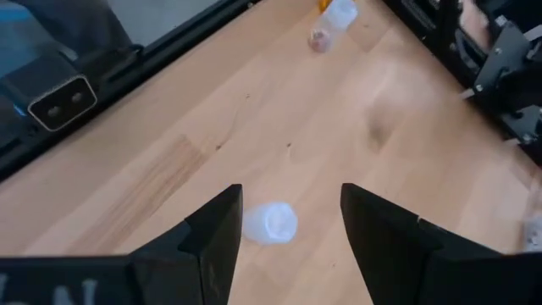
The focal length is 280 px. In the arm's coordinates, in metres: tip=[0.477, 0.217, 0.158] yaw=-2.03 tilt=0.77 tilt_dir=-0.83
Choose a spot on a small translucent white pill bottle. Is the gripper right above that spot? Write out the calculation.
Small translucent white pill bottle: pixel (271, 222)
Where the gripper would land: (223, 227)
Offset right in the picture ≈ 0.027 m
Offset up in the picture ≈ 0.000 m
Picture right, in the arm's axes = (cos(yaw), sin(yaw)) = (cos(-2.03), sin(-2.03)) = (-0.443, -0.896)
Picture up, in the arm's axes = (-sin(yaw), cos(yaw)) = (0.896, -0.443)
Move = offset right × picture right + offset up × picture up = 0.027 × (-0.443, -0.896) + 0.000 × (0.896, -0.443) = (-0.012, -0.024) m
New position = tip + move = (0.477, 0.217) + (-0.012, -0.024) = (0.465, 0.193) m
Distance to move = √((-0.012)² + (-0.024)²) = 0.027 m
Lined up (within 0.02 m)? 0.027 ≥ 0.02, so no
